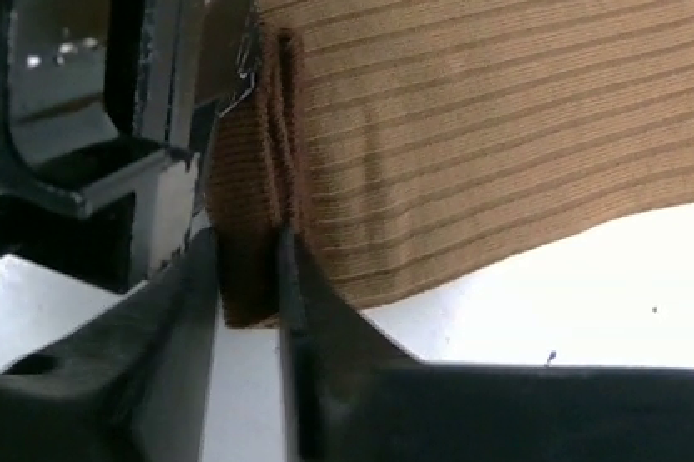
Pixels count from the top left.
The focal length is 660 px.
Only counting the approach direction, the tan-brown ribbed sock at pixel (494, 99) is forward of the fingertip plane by 2.7 centimeters.
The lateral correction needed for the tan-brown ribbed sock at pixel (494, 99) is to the right.
